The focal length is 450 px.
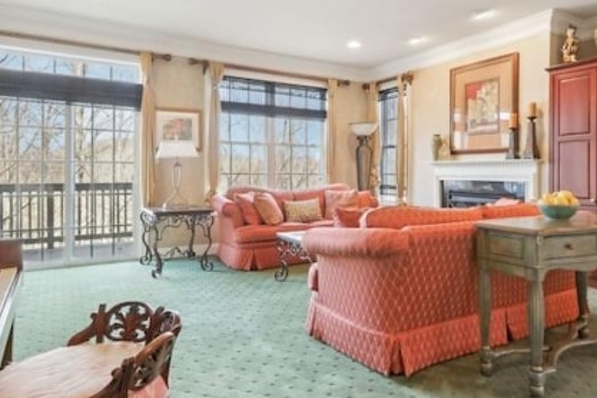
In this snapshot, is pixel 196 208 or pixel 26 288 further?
pixel 196 208

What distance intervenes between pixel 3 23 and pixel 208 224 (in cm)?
316

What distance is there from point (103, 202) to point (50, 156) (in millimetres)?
802

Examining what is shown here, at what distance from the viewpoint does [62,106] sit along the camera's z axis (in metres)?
5.51

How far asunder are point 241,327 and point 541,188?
3570 mm

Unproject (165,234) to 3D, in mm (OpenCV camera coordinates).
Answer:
(-1722, 446, 5998)

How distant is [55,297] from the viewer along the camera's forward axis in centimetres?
420

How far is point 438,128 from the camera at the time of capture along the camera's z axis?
6.10m

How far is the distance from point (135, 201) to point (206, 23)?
243 centimetres

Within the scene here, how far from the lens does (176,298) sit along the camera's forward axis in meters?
4.11

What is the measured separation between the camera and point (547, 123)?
4.70m

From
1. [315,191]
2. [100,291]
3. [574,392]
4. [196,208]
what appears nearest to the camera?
[574,392]

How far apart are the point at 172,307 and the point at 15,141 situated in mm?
3057

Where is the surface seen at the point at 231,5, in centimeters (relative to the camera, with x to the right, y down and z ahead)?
(-69, -203, 460)

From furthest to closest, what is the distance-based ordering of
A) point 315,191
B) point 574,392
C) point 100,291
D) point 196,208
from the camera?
point 315,191 → point 196,208 → point 100,291 → point 574,392

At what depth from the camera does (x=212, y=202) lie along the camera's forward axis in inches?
234

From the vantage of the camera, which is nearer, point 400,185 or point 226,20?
point 226,20

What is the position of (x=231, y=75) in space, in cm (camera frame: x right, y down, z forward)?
(-94, -176, 631)

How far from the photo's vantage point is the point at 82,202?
570 cm

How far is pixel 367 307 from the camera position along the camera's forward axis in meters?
2.60

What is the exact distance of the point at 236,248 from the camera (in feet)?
17.3

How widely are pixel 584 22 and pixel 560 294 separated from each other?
11.0 feet

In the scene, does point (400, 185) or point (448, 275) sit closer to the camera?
point (448, 275)
